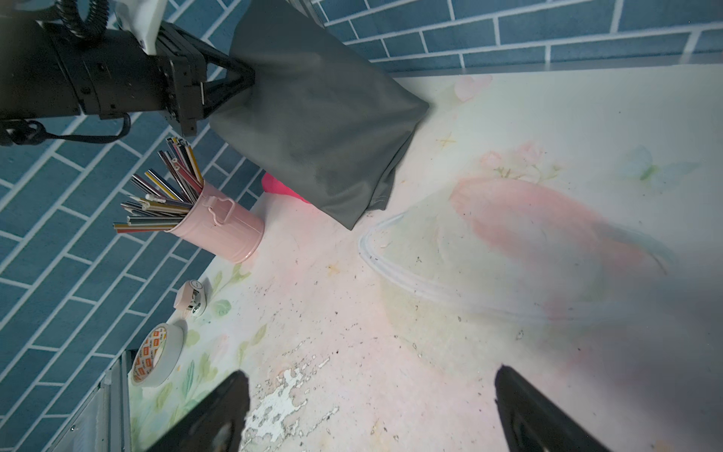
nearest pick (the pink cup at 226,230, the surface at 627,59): surface at 627,59
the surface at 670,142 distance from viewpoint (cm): 22
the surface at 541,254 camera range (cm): 23
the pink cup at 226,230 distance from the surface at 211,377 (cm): 20
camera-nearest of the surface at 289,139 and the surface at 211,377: surface at 289,139
